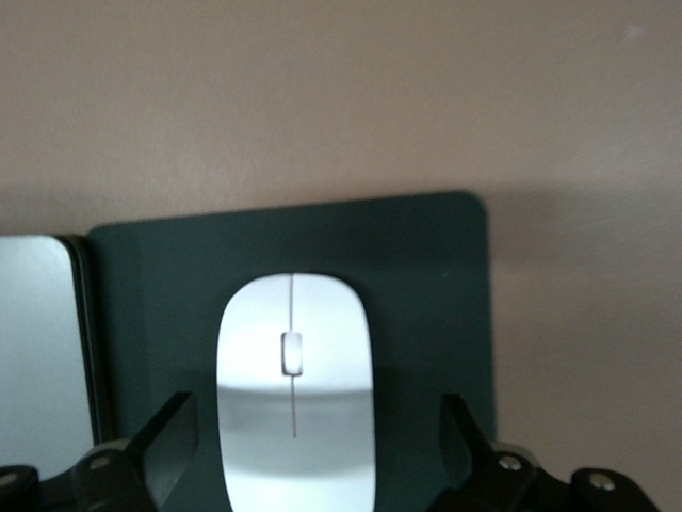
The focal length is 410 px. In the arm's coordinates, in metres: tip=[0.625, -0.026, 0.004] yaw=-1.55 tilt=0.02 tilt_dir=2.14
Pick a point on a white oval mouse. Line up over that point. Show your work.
White oval mouse: pixel (295, 396)
Where the gripper would land: (318, 416)
Error right in the image ~ -0.008 m
Error up in the image ~ 0.013 m
Image right, in the arm's axes = (cos(yaw), sin(yaw)) = (cos(-1.55), sin(-1.55)) = (0.021, -1.000)
Image up, in the arm's axes = (-sin(yaw), cos(yaw)) = (1.000, 0.021)
Move = error right * image right + error up * image up = -0.008 * (0.021, -1.000) + 0.013 * (1.000, 0.021) = (0.013, 0.008) m
Goal = tip + move = (0.625, -0.026) + (0.013, 0.008) = (0.638, -0.018) m
Length of the move = sqrt(0.013**2 + 0.008**2) = 0.015 m
Lined up before moving (within 0.02 m)? 0.015 < 0.02, so yes
